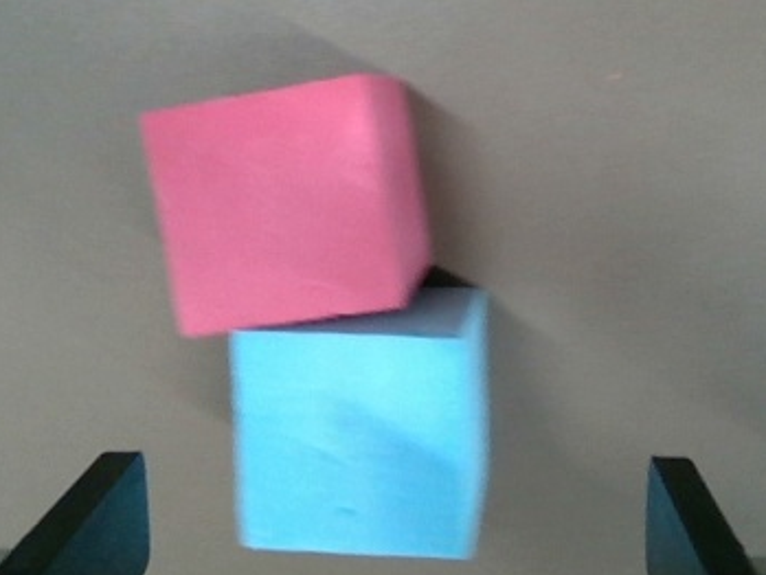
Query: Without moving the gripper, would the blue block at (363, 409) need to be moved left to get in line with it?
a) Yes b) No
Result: b) No
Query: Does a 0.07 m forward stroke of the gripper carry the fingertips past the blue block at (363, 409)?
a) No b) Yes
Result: b) Yes
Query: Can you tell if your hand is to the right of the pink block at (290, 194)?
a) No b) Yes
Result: b) Yes
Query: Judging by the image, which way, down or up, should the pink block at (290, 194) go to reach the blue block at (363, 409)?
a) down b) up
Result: a) down
